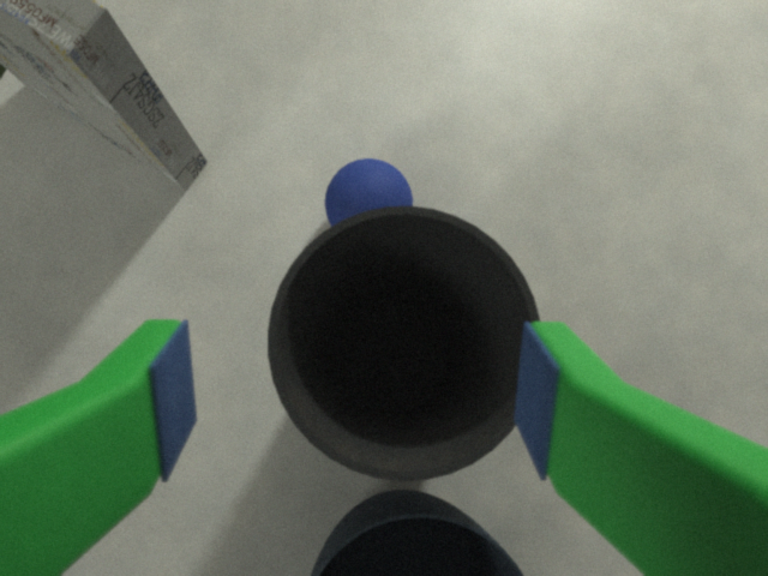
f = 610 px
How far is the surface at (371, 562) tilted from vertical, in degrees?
90
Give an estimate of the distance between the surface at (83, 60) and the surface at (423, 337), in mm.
186
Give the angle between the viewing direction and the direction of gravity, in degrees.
10
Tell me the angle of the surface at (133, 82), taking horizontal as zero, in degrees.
90
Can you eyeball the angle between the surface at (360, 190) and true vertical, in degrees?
79
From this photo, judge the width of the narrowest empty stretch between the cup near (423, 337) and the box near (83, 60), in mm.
91
